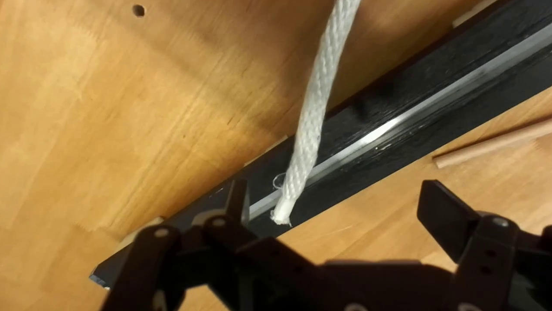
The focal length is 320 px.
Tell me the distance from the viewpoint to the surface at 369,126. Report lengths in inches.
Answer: around 9.0 in
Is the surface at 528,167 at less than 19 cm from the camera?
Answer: nope
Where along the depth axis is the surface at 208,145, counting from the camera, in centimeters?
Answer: around 30.4 cm
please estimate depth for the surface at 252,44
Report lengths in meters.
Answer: around 0.258 m
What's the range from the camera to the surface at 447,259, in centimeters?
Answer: around 36.5 cm
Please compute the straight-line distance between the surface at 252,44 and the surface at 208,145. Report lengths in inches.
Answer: around 4.1 in
